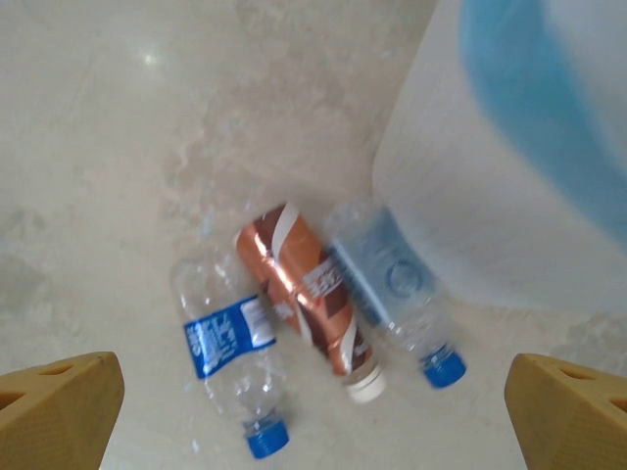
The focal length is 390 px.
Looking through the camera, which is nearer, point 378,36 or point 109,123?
point 109,123

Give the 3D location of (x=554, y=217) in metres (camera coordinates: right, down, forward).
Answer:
(0.092, -0.006, 0.145)

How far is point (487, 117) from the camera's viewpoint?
0.143 meters

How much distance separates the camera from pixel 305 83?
0.384 metres

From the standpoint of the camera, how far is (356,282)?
29.1cm

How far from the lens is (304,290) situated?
0.279 metres

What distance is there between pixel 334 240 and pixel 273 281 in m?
0.056

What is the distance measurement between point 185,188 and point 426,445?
301 millimetres

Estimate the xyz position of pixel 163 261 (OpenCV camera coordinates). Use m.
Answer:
(-0.128, 0.025, 0.332)

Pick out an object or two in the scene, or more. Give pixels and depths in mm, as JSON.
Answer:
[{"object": "crumpled blue-labelled bottle", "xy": [230, 357], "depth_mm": 286}, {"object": "blue cap", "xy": [445, 367], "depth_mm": 291}, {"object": "white cap", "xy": [366, 386], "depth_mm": 292}]

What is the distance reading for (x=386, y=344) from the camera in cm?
33.2

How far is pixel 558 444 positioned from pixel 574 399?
12 mm

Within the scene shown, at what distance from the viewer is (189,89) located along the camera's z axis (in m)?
0.372

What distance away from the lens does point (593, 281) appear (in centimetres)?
16.5

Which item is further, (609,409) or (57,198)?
(57,198)

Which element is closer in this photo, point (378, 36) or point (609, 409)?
point (609, 409)

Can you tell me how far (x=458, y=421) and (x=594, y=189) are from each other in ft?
0.883

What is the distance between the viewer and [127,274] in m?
0.326
